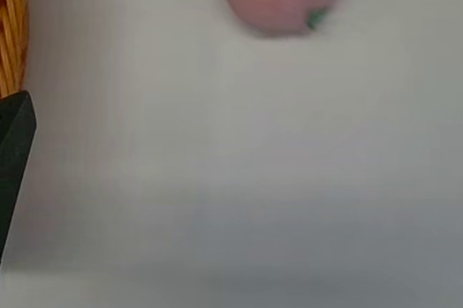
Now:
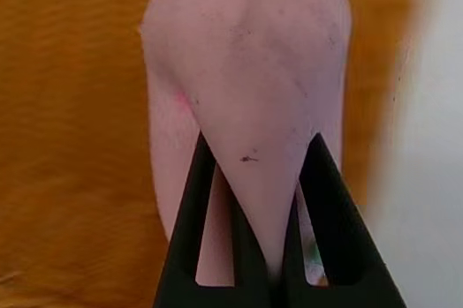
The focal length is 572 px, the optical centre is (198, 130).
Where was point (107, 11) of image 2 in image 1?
out of view
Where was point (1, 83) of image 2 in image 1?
out of view
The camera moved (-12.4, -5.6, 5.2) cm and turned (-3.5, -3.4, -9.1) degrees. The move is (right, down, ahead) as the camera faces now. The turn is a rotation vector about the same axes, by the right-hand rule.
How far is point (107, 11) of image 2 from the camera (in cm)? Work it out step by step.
Match in image 1: out of view, so can't triangulate
Depth ~ 28.9 cm
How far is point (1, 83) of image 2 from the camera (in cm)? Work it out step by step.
Match in image 1: out of view, so can't triangulate
Depth ~ 29.6 cm
